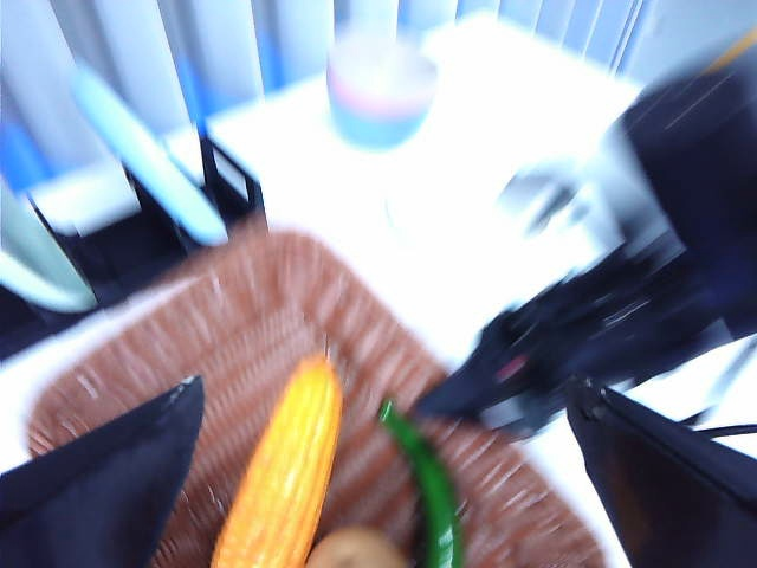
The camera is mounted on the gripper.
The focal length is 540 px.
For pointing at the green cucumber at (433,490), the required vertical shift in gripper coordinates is down.
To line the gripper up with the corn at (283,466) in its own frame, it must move 123 mm down.
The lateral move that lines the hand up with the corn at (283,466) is 56 mm to the left.
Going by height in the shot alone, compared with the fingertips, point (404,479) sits lower.
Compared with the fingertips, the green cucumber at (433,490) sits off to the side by 30 mm to the right.
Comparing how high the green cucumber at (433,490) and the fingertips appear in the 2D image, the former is lower.
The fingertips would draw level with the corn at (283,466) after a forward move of 124 mm.
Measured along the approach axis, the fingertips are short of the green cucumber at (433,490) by 165 mm.
